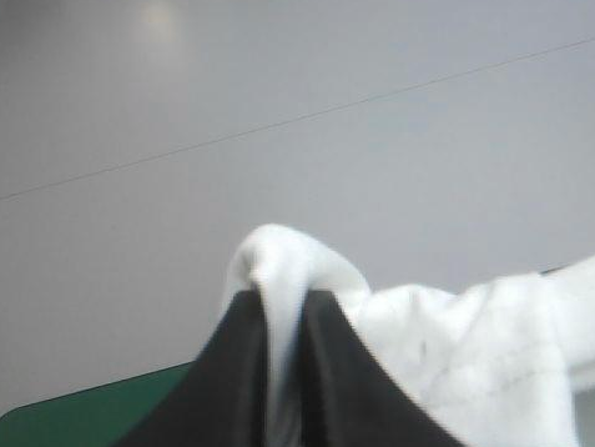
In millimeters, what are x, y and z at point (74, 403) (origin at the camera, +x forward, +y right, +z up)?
(690, -243, -195)

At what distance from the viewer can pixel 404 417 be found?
7.8 cm

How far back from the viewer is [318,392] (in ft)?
0.286

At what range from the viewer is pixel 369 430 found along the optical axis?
74 millimetres

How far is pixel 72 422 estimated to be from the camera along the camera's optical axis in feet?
2.209

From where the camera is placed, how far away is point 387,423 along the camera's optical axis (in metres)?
0.076

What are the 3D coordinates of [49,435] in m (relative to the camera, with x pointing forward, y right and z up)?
(0.667, -0.260, -0.220)

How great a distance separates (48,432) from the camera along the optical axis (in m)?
0.670

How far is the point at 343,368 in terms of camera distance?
87 millimetres

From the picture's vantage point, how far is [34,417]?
2.250 ft

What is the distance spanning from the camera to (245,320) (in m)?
0.104
